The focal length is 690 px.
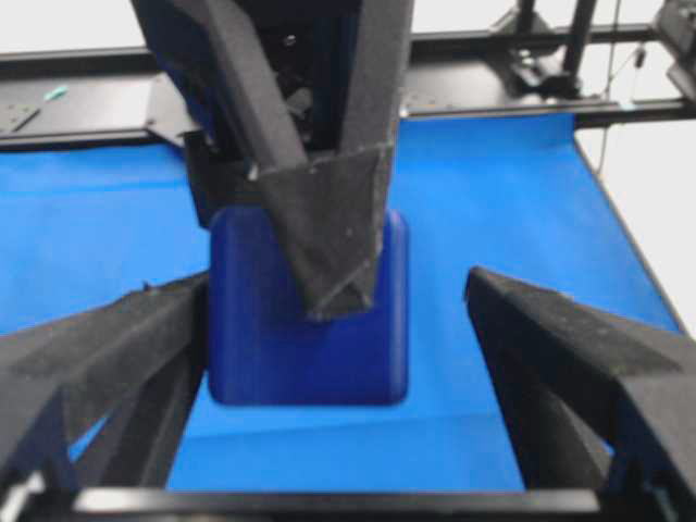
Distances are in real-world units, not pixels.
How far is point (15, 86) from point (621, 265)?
2.115ft

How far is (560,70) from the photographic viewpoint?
754mm

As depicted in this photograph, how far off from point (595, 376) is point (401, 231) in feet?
0.166

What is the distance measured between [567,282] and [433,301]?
4.31 inches

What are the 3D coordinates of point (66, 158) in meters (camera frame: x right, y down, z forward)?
(-0.254, -0.093, 0.653)

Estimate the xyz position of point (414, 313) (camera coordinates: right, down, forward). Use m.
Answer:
(0.060, 0.044, 0.527)

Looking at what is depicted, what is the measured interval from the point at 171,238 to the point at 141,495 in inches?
20.34

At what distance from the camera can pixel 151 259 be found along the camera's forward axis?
22.25 inches

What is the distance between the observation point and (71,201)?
0.614 meters

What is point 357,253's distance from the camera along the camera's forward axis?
121 millimetres

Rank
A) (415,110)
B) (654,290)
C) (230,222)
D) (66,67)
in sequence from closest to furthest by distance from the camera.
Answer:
(230,222) < (654,290) < (415,110) < (66,67)

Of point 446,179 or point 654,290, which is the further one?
point 446,179

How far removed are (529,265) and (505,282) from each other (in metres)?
0.433

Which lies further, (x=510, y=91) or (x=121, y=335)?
(x=510, y=91)

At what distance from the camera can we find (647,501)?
8.3 centimetres

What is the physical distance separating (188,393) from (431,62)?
0.708 metres

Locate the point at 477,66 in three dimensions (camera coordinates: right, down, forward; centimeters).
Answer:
(16.1, -21.4, 78.2)

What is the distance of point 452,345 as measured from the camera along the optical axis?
50.7 cm

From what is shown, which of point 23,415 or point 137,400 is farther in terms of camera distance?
point 137,400

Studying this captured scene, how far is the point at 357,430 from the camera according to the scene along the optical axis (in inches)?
18.04

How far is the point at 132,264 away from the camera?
56.1 cm

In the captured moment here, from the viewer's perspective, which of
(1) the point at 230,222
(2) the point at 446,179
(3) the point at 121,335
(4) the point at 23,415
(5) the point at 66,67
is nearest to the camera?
(4) the point at 23,415

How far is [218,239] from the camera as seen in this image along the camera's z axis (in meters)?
0.136
